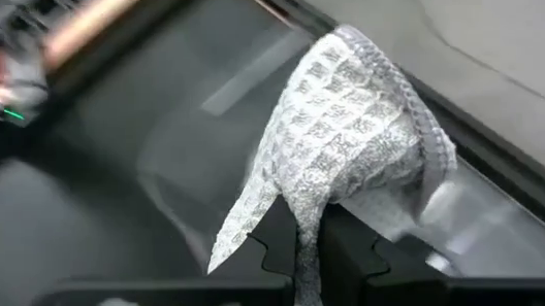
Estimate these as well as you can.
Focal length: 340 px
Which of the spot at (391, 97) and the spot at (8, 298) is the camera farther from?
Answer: the spot at (8, 298)
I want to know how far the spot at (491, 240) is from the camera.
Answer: 194 mm
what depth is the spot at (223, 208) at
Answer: 279 mm
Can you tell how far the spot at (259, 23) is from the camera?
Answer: 368 mm
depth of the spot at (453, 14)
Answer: 1279 mm
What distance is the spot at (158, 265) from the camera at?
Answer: 276 mm
